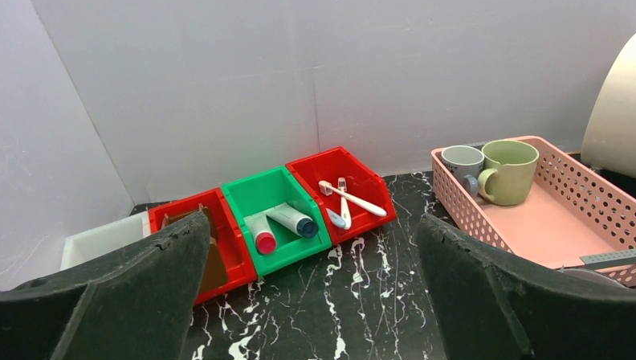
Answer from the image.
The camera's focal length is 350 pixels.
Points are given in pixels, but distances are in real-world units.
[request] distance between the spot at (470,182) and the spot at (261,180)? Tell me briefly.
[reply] Straight-line distance, the spot at (470,182) to the spot at (261,180): 350mm.
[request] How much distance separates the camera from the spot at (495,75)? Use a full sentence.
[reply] The spot at (495,75) appears at a camera distance of 648mm.
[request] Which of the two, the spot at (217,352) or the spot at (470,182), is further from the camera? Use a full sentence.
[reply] Comparing the spot at (470,182) and the spot at (217,352), the more distant object is the spot at (470,182).
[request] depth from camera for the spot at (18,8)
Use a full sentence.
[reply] The camera is separated from the spot at (18,8) by 487mm.
